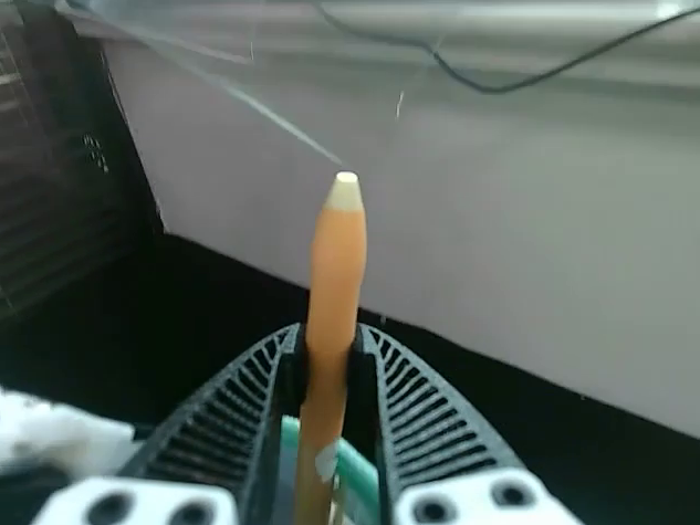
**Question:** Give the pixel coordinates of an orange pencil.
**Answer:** column 334, row 274

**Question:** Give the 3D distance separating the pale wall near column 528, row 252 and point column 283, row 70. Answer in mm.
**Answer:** about 219 millimeters

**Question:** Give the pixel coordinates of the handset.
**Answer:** I can't see the handset here.

